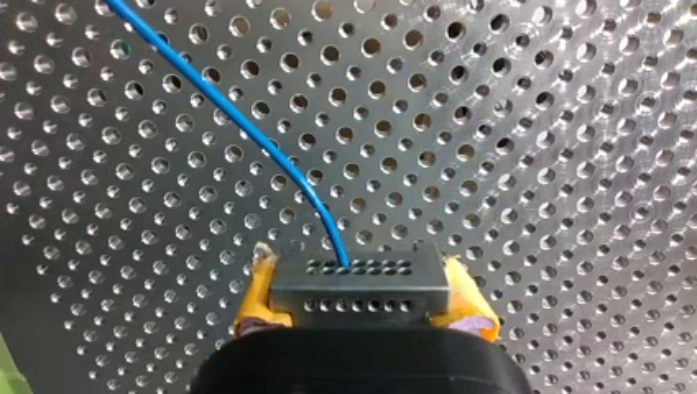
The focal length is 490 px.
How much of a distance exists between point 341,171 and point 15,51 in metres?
0.170

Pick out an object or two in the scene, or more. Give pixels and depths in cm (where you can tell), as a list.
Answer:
- blue cable (249, 123)
- connector (359, 273): 12.6 cm

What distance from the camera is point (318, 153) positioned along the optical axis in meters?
0.260

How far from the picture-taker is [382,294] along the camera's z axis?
118mm

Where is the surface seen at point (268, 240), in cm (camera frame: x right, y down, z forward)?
(-4.7, 1.7, 28.2)

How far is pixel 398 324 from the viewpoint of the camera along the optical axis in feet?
0.397

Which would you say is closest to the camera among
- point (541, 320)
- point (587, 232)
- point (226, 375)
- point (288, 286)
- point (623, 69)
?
point (226, 375)

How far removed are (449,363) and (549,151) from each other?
0.661 feet

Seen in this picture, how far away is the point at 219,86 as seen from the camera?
0.811 feet

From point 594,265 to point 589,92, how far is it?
9.8 centimetres

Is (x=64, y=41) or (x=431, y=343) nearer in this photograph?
(x=431, y=343)

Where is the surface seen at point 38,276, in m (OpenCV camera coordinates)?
(-0.185, 0.039, 0.294)

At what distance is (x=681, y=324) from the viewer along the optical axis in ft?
0.978

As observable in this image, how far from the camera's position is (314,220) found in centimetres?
27.6

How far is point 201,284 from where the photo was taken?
294 millimetres

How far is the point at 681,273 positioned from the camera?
28.4 cm

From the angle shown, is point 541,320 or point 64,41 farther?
point 541,320

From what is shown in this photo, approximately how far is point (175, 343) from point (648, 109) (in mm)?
299
